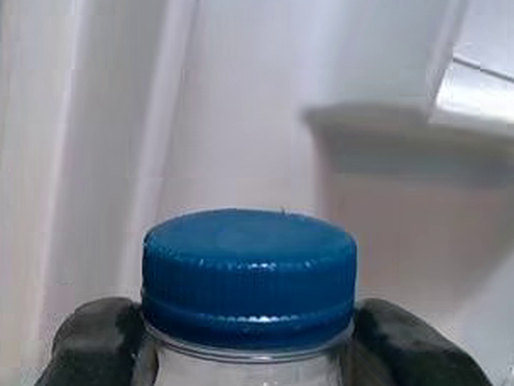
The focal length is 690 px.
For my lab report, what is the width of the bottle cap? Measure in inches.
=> 1.1
